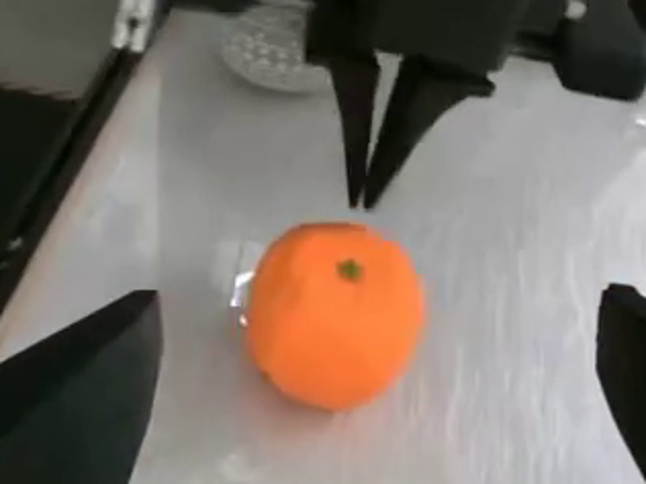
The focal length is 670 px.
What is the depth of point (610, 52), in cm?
24.6
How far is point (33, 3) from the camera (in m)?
1.772
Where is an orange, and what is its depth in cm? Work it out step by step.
Pixel: (336, 301)
Endpoints: (304, 403), (363, 226)
Size in the image = √((363 − 304)² + (403 − 226)²) = 187 px
True size ≈ 7.3 cm
Depth = focal length × true size ÷ size in the image = 670 × 7.3 ÷ 187 = 26.2 cm
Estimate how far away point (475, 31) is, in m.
0.203
